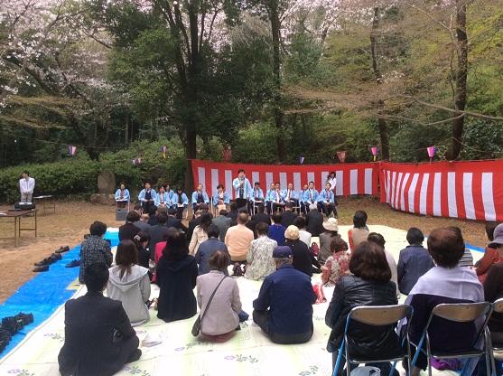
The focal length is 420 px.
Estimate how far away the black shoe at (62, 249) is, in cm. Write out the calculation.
Edge pixels: (54, 251), (69, 248)
True span across the view: about 28.6 cm
Span in pixels = sqrt((69 - 54)^2 + (251 - 248)^2) = 15 px
Depth = focal length * true span / span in pixels = 420 * 28.6 / 15 = 800.8 cm
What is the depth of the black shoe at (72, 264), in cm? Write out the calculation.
Edge pixels: (65, 265), (80, 262)
True span across the view: about 23.4 cm
Span in pixels = sqrt((80 - 65)^2 + (265 - 262)^2) = 15 px
Depth = focal length * true span / span in pixels = 420 * 23.4 / 15 = 655.2 cm
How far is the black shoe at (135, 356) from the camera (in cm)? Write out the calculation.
Edge pixels: (139, 348), (126, 363)
True span across the view: about 15.4 cm
Span in pixels = sqrt((139 - 126)^2 + (363 - 348)^2) = 20 px
Depth = focal length * true span / span in pixels = 420 * 15.4 / 20 = 323.4 cm
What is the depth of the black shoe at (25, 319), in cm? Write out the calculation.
Edge pixels: (16, 318), (33, 318)
True span across the view: about 17.6 cm
Span in pixels = 33 - 16 = 17 px
Depth = focal length * true span / span in pixels = 420 * 17.6 / 17 = 434.8 cm
